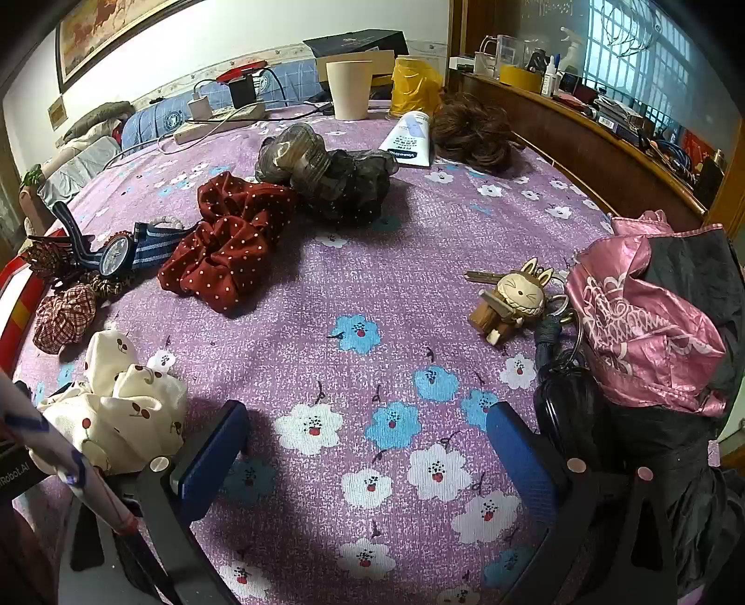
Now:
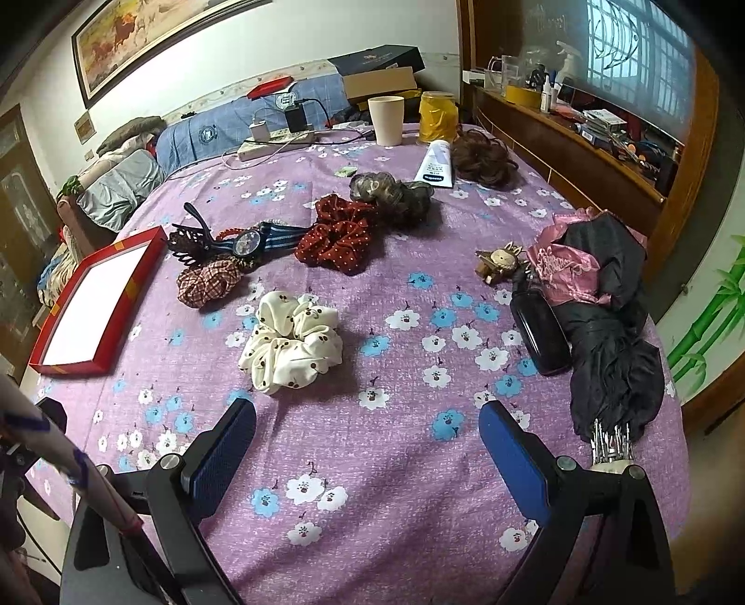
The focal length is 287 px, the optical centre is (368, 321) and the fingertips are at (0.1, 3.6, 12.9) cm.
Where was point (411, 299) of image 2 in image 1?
[330, 379]
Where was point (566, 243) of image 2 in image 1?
[651, 279]
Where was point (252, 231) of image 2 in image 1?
[123, 238]
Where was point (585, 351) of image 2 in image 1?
[660, 505]
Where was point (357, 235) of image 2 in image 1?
[244, 243]
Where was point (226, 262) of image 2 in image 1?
[81, 289]
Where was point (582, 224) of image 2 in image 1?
[668, 243]
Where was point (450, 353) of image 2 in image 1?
[399, 514]
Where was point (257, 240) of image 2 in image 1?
[124, 251]
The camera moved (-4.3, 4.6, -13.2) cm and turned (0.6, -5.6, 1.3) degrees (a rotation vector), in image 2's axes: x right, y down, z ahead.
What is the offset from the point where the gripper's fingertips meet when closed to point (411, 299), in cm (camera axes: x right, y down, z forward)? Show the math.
In image 1: (330, 379)
Lens distortion: small
Without the rotation = (330, 379) rotated by (-0.6, 5.6, -1.3) degrees = (360, 382)
Parallax in y = 382 - 299 = 83 px
Pixels from centre = 382 - 321 = 61 px
Depth = (focal length * move down - pixels from centre * move ahead) / parallax = (287 * 4.6 - 61 * (-13.2)) / 83 = (1320.2 - (-805.2)) / 83 = 2125.4 / 83 = 25.6 cm
Right of the camera = (x - centre x) * depth / focal length = (411 - 368) * 25.6 / 287 = 3.8 cm
Down from the camera = (y - centre y) * depth / focal length = (299 - 321) * 25.6 / 287 = -2.0 cm
Offset = (right, down, depth) - fingertips = (3.8, -2.0, 25.6) - (0.1, 3.6, 12.9) = (3.7, -5.6, 12.7) cm
Between the fingers? no
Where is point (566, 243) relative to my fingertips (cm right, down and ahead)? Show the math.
In image 1: (651, 279)
Lens distortion: too large to triangulate
Depth by eye: about 19.4 cm
Right of the camera: about 16.9 cm
Down from the camera: about -6.6 cm
Offset = (right, down, depth) - fingertips = (16.9, -6.6, 19.4) - (0.1, 3.6, 12.9) = (16.8, -10.2, 6.5) cm
Between the fingers? no
